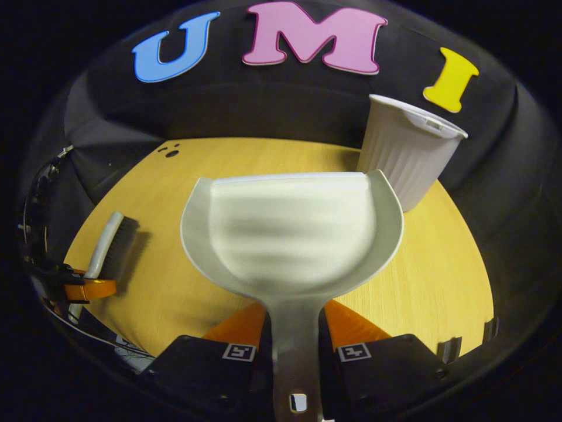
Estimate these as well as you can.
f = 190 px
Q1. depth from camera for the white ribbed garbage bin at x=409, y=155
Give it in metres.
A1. Around 0.267 metres

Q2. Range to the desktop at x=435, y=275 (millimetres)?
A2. Around 255 millimetres

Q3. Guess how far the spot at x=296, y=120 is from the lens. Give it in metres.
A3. Around 0.520 metres

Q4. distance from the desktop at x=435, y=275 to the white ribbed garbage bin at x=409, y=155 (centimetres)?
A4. Around 27.2 centimetres

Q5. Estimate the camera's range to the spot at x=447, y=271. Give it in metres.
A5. Around 0.256 metres

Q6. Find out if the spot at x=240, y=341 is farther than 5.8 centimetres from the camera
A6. Yep

